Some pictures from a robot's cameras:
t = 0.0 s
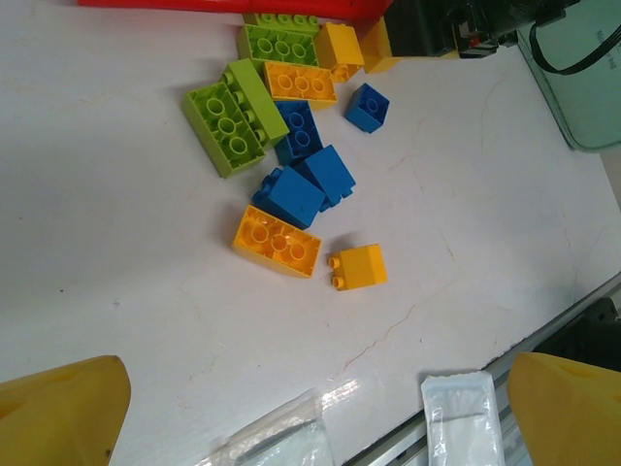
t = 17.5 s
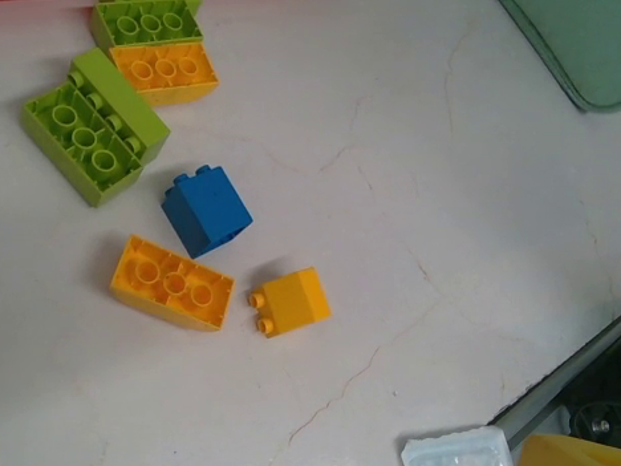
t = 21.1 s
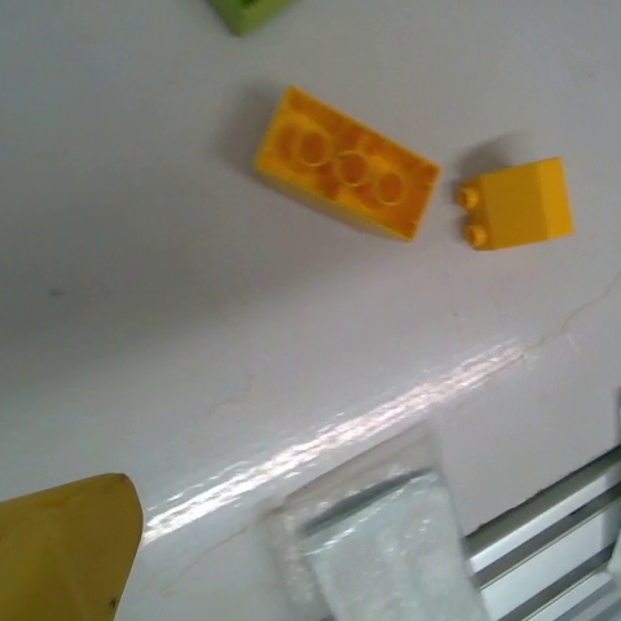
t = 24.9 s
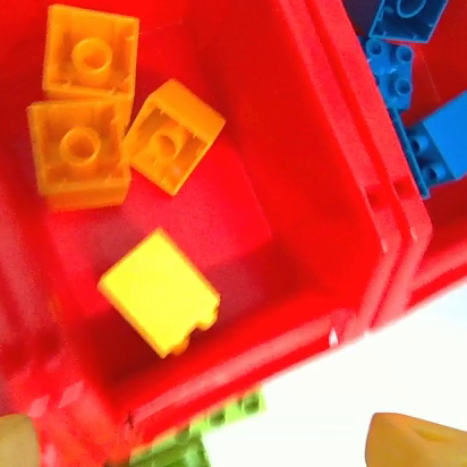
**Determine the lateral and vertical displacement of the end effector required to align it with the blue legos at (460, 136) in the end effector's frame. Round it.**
Right by 5 in / up by 2 in

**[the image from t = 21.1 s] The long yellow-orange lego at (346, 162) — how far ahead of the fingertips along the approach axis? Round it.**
5 in

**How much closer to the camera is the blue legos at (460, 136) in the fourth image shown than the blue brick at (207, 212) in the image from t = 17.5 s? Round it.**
3 in

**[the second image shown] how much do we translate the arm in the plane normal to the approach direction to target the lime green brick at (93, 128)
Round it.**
Left by 3 in / up by 1 in

